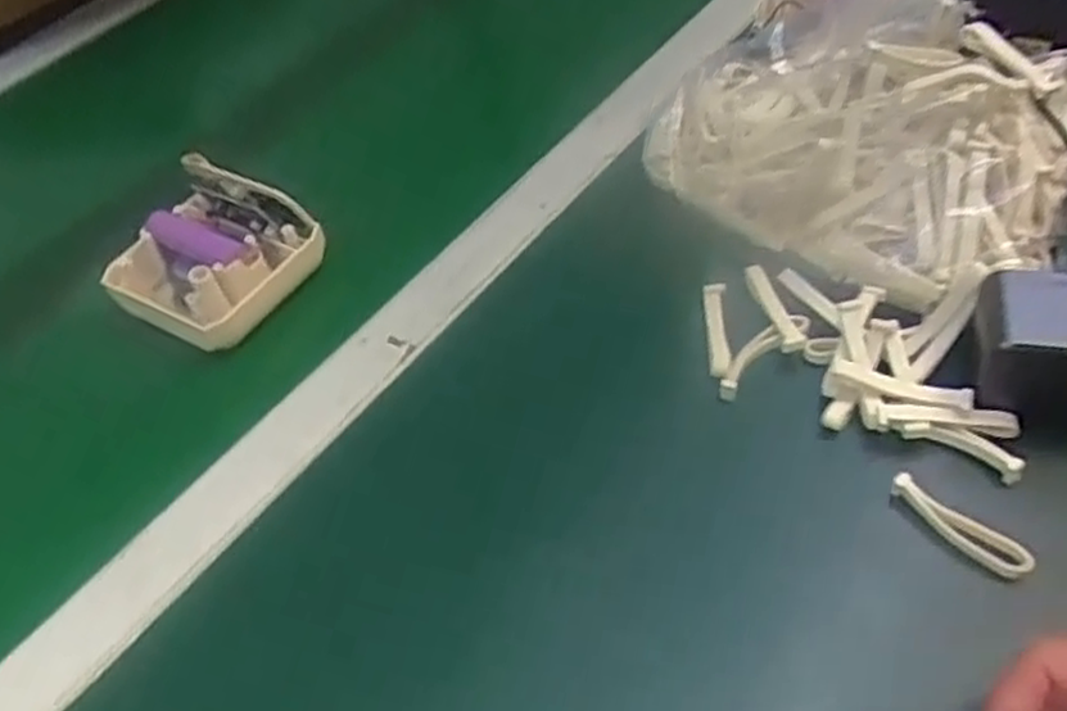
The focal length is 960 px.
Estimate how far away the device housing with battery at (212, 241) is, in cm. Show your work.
Edges: (269, 185), (166, 333)
True span: about 9.8 cm
Apparent span = sqrt((269 - 166)^2 + (333 - 185)^2) = 180 px
Depth = focal length * true span / apparent span = 960 * 9.8 / 180 = 52.3 cm
